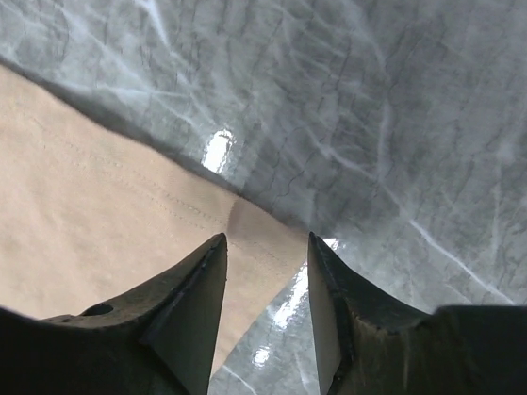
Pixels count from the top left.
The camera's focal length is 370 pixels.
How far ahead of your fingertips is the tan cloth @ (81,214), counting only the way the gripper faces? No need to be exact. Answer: 18 mm
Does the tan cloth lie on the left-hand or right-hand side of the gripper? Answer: left
